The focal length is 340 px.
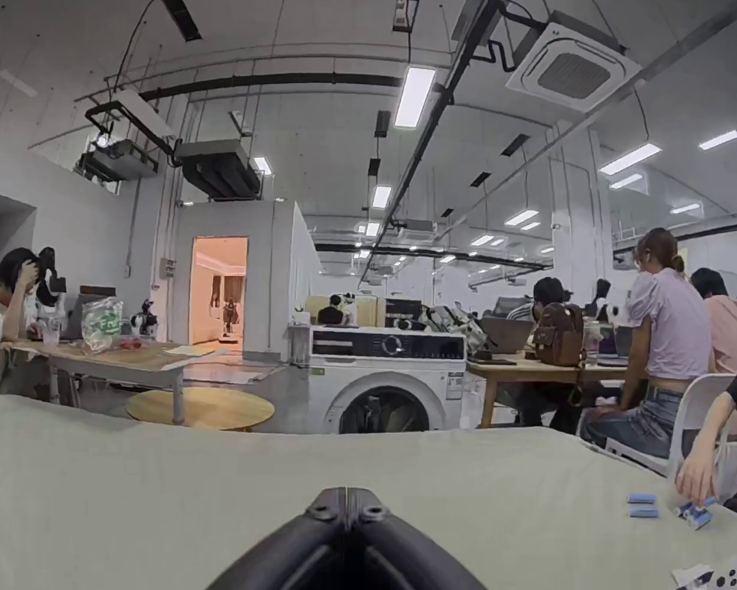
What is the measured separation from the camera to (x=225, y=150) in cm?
463.3

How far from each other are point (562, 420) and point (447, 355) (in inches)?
45.94

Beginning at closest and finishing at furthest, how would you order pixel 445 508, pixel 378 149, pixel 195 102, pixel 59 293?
1. pixel 445 508
2. pixel 59 293
3. pixel 195 102
4. pixel 378 149

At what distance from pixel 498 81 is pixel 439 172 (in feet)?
12.750

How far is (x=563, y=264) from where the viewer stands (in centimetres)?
607.4

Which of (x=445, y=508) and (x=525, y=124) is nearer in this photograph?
(x=445, y=508)

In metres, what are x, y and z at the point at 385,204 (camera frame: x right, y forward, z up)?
(0.418, 7.850, 2.150)

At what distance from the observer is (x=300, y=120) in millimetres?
6676

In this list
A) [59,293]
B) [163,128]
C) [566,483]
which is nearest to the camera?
[566,483]

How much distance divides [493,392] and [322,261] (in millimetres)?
7095

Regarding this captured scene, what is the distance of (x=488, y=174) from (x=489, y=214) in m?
1.312

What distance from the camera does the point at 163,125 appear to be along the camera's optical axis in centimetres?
371.0

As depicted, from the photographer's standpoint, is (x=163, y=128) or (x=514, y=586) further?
(x=163, y=128)

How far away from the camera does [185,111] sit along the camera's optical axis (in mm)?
5179

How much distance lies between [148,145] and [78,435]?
20.476 feet

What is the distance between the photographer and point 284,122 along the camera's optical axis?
6.718m

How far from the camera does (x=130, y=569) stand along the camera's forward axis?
0.775 ft

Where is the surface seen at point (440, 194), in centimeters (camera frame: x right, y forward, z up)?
(195.8, 885.1, 273.5)

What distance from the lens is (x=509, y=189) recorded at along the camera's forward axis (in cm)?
792.0

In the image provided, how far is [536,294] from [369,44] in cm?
374.6

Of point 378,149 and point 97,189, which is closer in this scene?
point 97,189

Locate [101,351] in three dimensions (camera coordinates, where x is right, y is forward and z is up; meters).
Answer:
(-0.923, 0.919, -0.165)

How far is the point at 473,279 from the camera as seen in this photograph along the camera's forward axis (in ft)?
27.282
